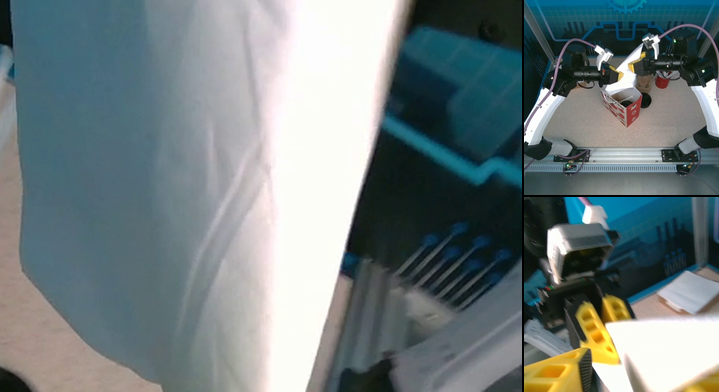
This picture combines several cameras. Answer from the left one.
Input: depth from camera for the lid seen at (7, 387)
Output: 460 millimetres
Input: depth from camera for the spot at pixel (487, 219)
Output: 767 millimetres
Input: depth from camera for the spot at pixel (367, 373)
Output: 550 millimetres
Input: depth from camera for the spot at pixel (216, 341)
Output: 61 millimetres
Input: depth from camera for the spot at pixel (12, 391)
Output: 460 millimetres
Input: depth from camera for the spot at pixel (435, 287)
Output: 853 millimetres
